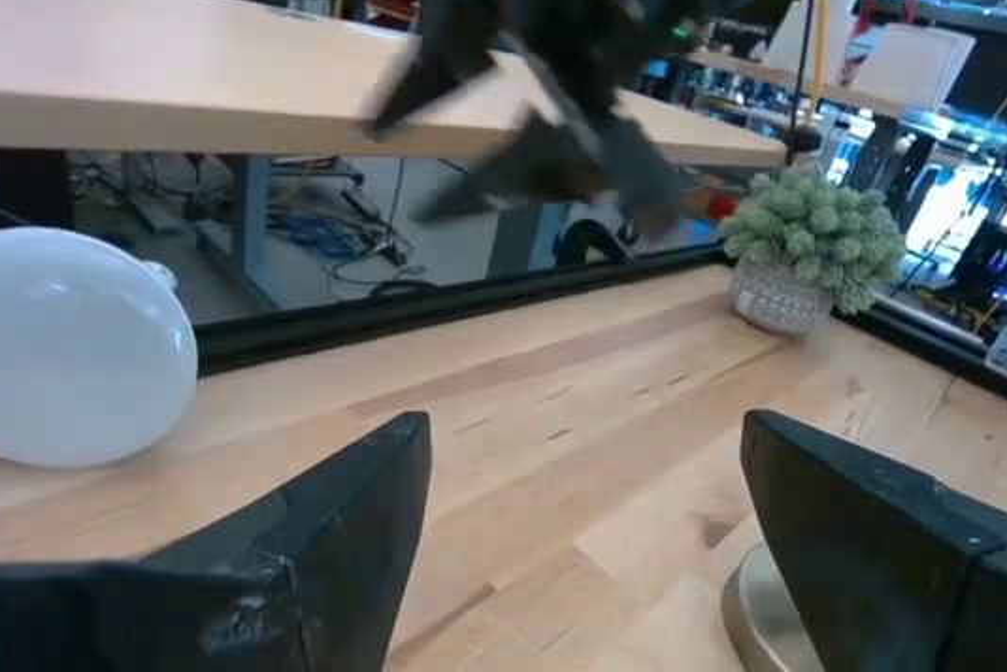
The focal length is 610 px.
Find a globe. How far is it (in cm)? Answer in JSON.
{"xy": [61, 344], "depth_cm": 22.7}
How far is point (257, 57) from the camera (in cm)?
54.4
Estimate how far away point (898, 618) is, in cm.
6.9
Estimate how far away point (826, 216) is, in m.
0.512
